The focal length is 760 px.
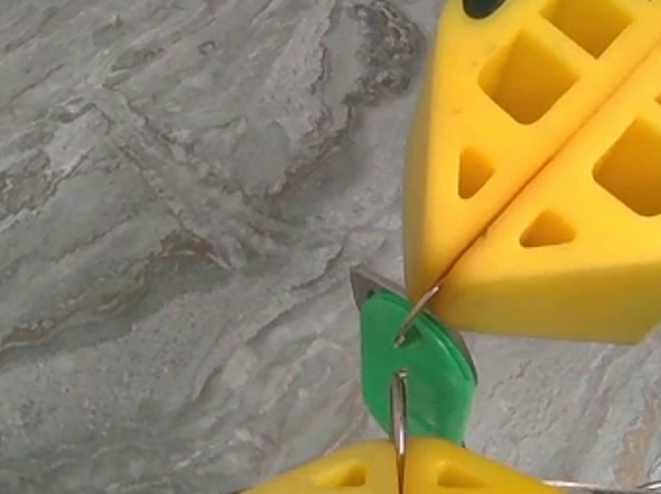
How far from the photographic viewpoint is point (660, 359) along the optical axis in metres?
0.399

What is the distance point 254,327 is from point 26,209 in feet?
0.556

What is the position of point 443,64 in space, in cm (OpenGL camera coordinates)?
(1.5, 2.4, -9.8)

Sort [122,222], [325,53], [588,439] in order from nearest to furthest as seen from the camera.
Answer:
[588,439], [122,222], [325,53]

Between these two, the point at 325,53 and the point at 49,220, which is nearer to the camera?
the point at 49,220

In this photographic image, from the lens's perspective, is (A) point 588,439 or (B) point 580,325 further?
(A) point 588,439

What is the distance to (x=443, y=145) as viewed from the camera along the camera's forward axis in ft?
0.315

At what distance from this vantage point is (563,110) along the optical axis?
0.309ft

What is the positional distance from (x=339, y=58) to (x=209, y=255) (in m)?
0.186

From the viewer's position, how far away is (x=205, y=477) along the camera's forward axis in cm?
37.8

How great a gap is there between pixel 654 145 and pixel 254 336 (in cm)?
34.3

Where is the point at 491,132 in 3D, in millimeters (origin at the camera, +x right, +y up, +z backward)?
(21, 15, -95)

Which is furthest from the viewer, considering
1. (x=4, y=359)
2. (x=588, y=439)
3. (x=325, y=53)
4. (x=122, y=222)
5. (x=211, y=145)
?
(x=325, y=53)

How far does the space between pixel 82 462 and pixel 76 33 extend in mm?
332

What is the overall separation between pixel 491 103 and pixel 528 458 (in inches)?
12.32

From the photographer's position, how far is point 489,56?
97mm

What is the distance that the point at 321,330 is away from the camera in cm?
42.1

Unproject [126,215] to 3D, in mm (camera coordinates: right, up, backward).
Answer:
(-124, 20, -473)

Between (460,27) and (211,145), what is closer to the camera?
(460,27)

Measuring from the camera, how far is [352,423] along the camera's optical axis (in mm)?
390

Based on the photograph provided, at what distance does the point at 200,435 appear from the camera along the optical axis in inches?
15.39

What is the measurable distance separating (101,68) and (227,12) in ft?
0.340

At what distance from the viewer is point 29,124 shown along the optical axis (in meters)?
0.522
